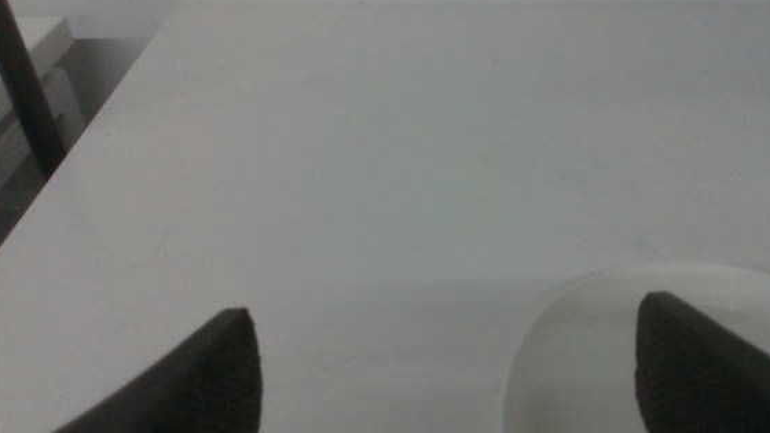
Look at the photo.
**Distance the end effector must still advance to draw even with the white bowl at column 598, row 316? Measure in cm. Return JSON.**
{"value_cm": 15.2}

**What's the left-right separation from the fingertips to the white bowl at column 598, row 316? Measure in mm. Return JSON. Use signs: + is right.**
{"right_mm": 74}

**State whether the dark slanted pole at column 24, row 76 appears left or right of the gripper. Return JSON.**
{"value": "left"}

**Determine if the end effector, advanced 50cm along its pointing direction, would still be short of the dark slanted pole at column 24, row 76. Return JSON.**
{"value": false}

